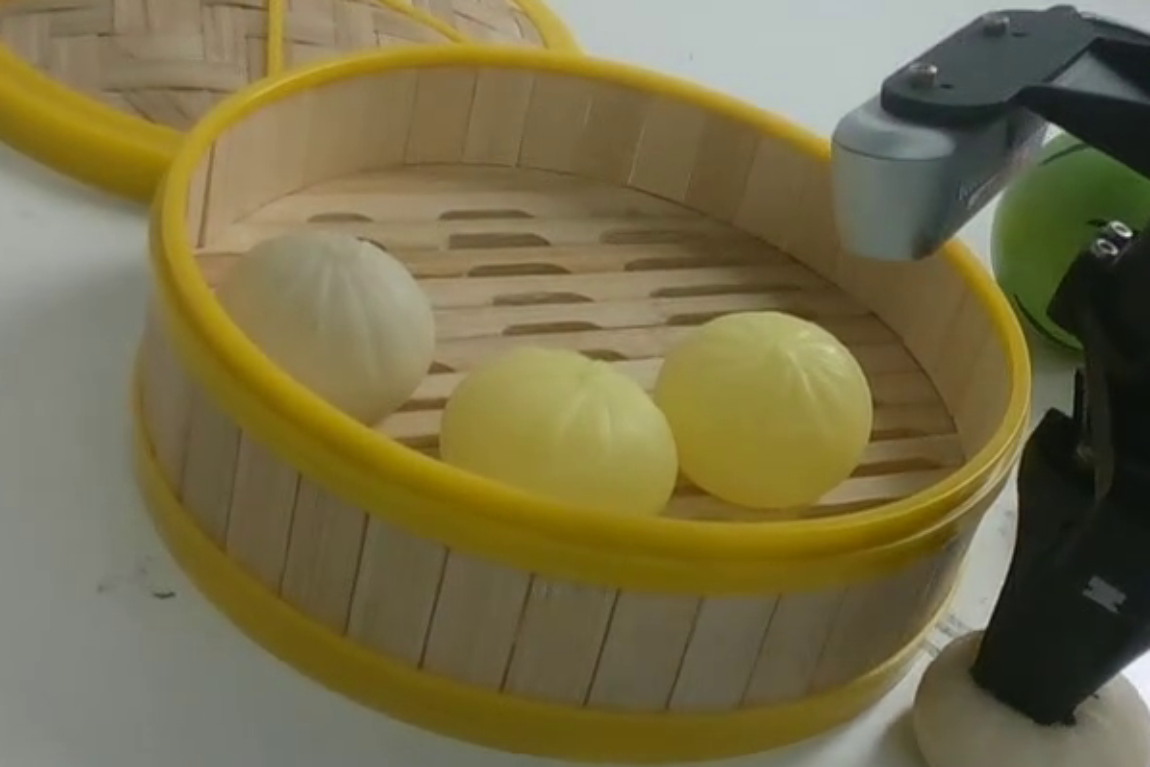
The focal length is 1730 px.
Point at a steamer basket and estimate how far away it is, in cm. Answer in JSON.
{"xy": [593, 202], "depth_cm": 53.0}
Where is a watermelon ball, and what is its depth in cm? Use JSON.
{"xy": [1079, 193], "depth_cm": 54.7}
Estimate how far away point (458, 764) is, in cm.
37.7
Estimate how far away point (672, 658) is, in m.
0.37
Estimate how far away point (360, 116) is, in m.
0.49
